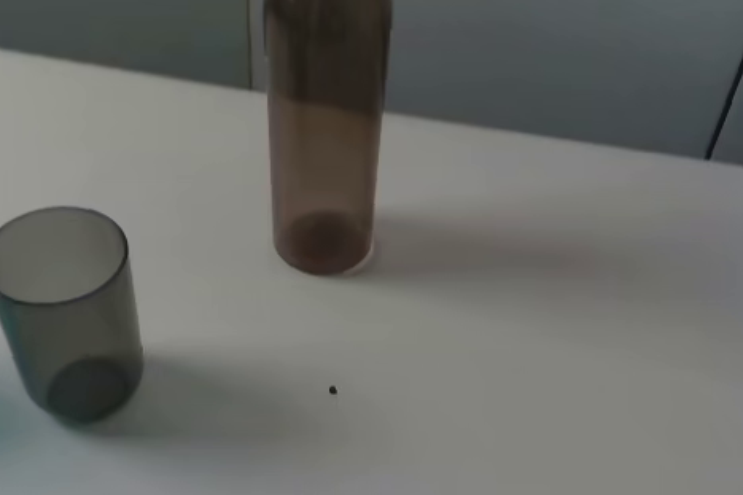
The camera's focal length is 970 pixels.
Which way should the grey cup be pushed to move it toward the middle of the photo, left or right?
Right.
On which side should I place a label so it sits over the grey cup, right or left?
Left.
